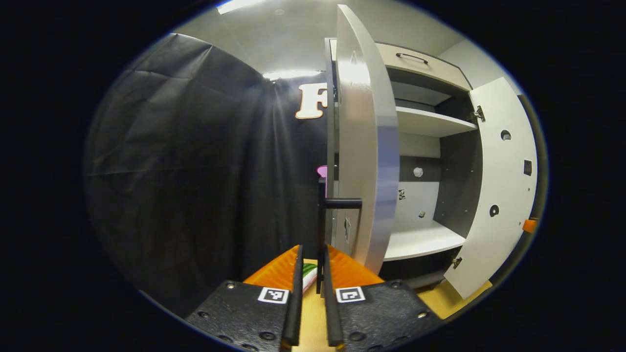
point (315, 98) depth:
92 centimetres
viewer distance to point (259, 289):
6 centimetres
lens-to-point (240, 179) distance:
76 centimetres
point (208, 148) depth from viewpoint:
49 centimetres
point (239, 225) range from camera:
80 centimetres
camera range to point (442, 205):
51 centimetres
